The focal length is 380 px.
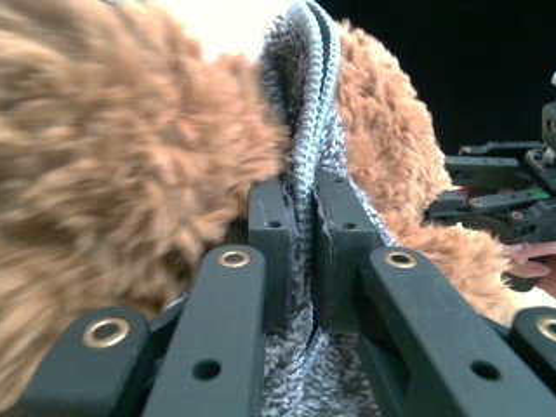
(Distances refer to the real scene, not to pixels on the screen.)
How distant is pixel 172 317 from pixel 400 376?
4.3 cm

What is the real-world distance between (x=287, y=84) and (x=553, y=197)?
202mm

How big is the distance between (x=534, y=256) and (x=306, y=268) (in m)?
0.24

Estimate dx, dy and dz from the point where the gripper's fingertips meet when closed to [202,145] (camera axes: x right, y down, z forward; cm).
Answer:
(-2.3, -1.3, -0.5)

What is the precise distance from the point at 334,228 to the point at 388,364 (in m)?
0.03

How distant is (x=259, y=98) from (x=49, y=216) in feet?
0.23

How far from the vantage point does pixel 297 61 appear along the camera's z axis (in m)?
0.12

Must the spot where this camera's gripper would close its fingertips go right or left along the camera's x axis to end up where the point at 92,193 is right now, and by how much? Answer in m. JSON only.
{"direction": "left", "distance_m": 0.046}

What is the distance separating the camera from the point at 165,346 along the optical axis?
69 mm

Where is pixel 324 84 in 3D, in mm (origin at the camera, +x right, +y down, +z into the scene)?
(14, -37, 112)

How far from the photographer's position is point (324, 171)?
4.66 inches

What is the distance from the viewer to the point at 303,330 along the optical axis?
98 millimetres

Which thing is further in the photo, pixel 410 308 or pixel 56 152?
pixel 56 152

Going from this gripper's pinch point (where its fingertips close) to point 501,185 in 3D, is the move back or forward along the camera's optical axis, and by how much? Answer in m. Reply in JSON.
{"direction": "forward", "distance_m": 0.163}

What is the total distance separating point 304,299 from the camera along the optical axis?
0.10 meters

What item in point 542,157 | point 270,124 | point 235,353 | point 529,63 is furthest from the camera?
point 529,63

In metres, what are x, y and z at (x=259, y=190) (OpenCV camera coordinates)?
(-0.005, -0.005, 0.101)

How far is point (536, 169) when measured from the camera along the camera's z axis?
0.25 meters

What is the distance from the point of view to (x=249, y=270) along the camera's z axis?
2.88 inches

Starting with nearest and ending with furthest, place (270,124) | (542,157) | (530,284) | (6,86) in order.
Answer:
1. (6,86)
2. (270,124)
3. (542,157)
4. (530,284)

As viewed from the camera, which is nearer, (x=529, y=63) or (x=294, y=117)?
(x=294, y=117)

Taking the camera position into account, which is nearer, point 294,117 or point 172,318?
point 172,318

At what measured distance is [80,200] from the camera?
0.283 feet

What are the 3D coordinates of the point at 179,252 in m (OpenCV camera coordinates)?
(-0.026, 0.012, 0.098)

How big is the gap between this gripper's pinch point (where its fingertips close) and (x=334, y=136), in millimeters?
29

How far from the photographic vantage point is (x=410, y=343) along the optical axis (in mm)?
58

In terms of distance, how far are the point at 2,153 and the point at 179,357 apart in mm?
60
